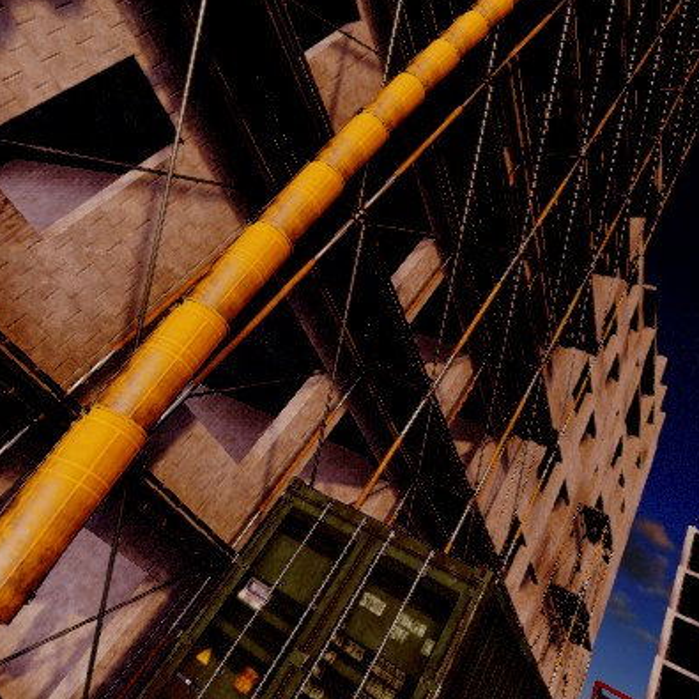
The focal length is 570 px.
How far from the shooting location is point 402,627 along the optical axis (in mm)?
5104

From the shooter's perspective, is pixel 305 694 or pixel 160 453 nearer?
pixel 305 694

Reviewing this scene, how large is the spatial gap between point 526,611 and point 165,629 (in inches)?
812

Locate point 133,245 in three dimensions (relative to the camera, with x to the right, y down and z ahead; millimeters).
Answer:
(-2568, -1325, 7276)

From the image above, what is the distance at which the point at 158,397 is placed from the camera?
14.0 feet

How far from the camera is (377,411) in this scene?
11.9m

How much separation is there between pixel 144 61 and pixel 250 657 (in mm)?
6329

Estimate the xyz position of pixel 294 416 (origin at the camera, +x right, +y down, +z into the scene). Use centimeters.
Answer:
(-87, 110, 1037)

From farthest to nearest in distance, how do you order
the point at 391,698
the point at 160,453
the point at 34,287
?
the point at 160,453 > the point at 34,287 > the point at 391,698

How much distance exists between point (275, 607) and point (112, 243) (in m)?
4.41

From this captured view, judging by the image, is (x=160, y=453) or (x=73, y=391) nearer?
(x=73, y=391)

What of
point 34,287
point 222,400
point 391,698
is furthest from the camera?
point 222,400

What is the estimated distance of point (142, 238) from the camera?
24.0 ft

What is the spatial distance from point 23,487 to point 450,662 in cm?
329

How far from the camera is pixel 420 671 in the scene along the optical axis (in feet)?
15.8

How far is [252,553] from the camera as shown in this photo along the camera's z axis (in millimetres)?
6195

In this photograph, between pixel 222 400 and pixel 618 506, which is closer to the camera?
pixel 222 400

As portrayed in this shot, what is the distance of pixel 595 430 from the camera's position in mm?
28711

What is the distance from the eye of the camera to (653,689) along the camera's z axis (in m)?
46.9

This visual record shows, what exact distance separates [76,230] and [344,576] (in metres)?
4.68

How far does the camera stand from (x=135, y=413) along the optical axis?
4.16 m

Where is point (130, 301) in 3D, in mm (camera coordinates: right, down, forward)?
(-2636, -649, 7468)

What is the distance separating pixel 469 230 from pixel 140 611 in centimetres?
899
